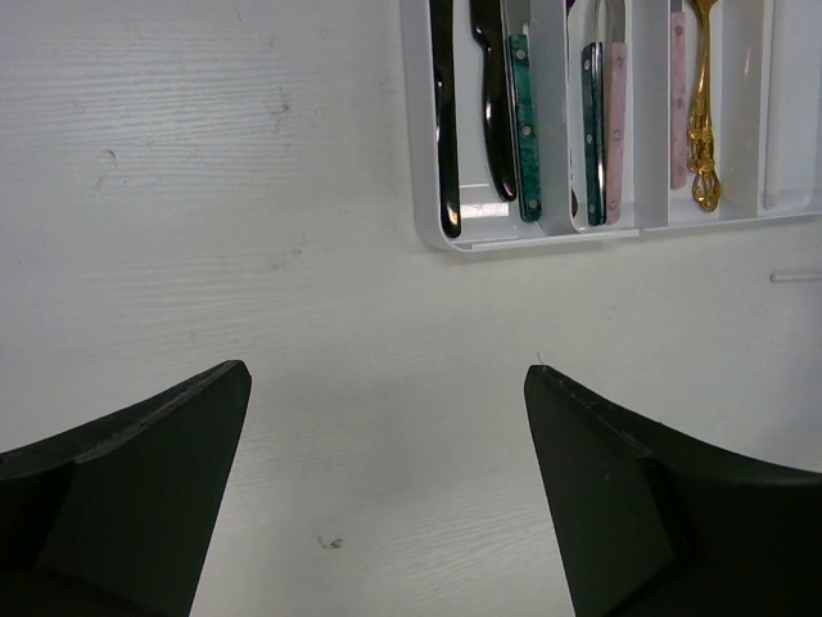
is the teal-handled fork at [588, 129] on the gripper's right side Yes.
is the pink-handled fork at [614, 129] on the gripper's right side Yes.
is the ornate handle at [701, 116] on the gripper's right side Yes.
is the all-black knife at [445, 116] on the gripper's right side Yes.
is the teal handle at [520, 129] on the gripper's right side Yes.
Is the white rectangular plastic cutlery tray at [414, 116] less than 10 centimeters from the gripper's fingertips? No.
